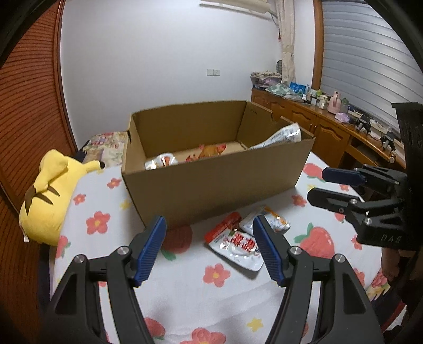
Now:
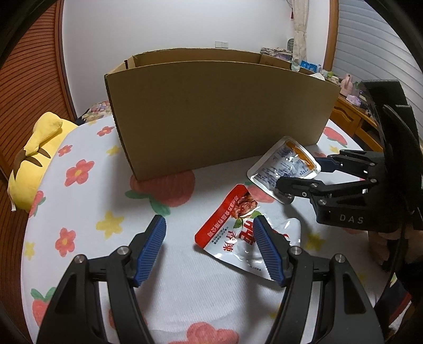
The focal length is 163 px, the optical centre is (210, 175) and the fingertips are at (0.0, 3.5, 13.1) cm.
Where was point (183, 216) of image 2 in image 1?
[185, 260]
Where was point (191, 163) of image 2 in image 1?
[189, 218]
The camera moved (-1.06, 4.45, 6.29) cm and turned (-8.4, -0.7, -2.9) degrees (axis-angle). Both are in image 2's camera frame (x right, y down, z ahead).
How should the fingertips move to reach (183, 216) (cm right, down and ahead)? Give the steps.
In image 1: (185, 260)
Lens distortion: too large to triangulate
Estimated depth: about 15.1 cm
Right of the camera = (x - centre x) * depth / focal length = (183 - 210) * 15.1 / 163 = -2.5 cm
Down from the camera = (y - centre y) * depth / focal length = (216 - 175) * 15.1 / 163 = 3.8 cm
From the fingertips = (right, down, depth) - fingertips = (-2.5, 3.8, 15.1) - (0.0, 3.5, 13.1) = (-2.5, 0.3, 2.0) cm
Is that point where the fingertips would close? no
